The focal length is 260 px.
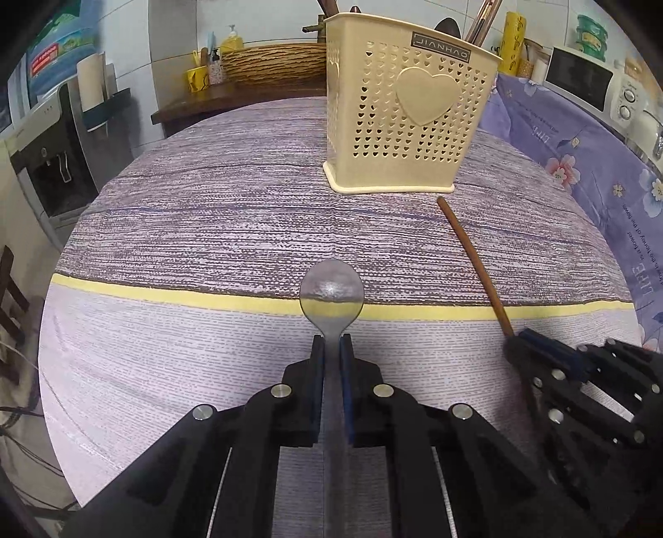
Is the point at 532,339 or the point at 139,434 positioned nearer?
the point at 139,434

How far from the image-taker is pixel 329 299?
0.486 ft

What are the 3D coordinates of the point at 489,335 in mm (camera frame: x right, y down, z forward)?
(101, 37, 138)

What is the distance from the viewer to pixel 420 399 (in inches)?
4.53

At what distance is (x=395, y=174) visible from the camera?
212mm

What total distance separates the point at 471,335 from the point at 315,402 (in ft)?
0.368

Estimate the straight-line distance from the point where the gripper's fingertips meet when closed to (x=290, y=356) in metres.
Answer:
0.023

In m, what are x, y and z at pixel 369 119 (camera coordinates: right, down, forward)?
(0.028, -0.120, 0.165)

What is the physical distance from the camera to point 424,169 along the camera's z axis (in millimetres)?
212

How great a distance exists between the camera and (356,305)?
0.147 m

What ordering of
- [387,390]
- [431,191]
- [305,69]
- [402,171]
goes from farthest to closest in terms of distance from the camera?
1. [305,69]
2. [431,191]
3. [402,171]
4. [387,390]

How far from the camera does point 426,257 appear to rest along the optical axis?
0.578 ft

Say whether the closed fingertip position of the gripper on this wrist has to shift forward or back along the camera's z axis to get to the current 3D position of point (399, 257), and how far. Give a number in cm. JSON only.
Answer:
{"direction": "forward", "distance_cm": 4.4}

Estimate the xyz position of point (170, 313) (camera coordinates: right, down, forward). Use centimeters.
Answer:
(-10.2, 2.2, 13.6)

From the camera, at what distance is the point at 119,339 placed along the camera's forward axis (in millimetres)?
120

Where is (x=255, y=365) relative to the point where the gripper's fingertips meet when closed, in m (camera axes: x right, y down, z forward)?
(-0.040, 0.011, -0.008)

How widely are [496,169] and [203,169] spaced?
39.9 cm

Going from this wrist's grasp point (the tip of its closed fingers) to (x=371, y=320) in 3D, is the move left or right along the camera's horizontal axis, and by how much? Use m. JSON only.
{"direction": "right", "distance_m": 0.023}

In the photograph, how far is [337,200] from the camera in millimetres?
211

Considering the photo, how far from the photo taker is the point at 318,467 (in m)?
0.093

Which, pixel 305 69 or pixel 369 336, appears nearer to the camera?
pixel 369 336

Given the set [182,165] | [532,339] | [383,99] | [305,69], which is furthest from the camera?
[305,69]

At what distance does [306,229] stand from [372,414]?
0.475 feet

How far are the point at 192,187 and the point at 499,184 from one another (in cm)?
36.9

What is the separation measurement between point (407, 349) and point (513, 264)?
13.5cm

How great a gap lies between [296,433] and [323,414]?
0.053 metres
